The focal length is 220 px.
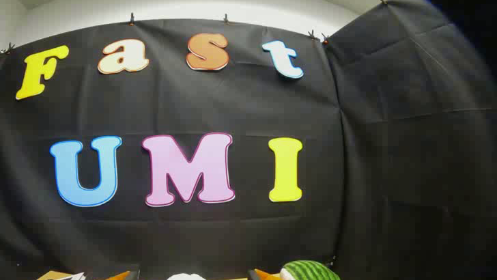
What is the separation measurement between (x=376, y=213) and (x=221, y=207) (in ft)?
2.323

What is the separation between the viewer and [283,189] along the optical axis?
94.4cm

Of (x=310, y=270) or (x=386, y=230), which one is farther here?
(x=386, y=230)

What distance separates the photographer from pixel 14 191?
55.7 centimetres

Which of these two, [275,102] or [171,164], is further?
[275,102]

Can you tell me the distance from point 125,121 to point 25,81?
0.675 m

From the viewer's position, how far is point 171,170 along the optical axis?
2.677ft

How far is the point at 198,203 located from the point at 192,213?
4.9 cm

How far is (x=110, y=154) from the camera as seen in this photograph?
29.76 inches

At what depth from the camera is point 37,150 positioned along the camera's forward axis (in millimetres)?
649

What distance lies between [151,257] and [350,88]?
1307 millimetres

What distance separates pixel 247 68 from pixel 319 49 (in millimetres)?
540

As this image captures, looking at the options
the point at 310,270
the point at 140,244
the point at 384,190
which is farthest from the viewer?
the point at 384,190

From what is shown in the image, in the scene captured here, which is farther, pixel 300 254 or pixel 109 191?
pixel 300 254

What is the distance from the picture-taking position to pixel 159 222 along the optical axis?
2.482 feet

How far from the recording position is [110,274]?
1.450ft

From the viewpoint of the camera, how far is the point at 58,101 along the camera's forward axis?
71.9 centimetres

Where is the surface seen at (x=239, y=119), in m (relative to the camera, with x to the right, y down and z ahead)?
(-0.033, -0.101, 0.946)

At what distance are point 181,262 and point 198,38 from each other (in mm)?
1162

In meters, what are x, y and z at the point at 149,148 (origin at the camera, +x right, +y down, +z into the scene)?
(-0.377, 0.026, 0.807)

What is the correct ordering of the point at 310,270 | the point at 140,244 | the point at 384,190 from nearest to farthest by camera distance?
the point at 310,270
the point at 140,244
the point at 384,190

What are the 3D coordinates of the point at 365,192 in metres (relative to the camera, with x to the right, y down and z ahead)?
(0.573, 0.243, 0.938)

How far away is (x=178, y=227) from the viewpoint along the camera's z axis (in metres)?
0.774
